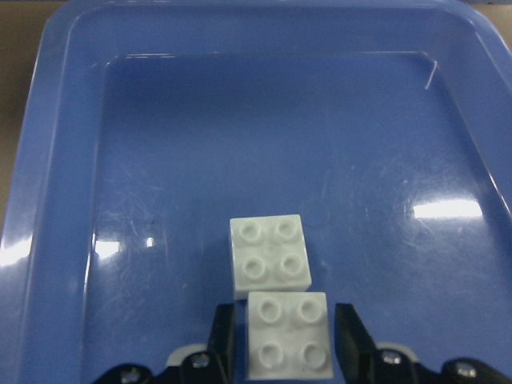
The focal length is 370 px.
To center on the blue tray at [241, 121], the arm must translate left.
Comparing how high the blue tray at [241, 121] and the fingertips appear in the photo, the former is higher.
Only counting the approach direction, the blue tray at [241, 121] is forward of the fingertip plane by 6.2 cm.
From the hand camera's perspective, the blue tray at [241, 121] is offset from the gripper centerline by 9.4 cm up.
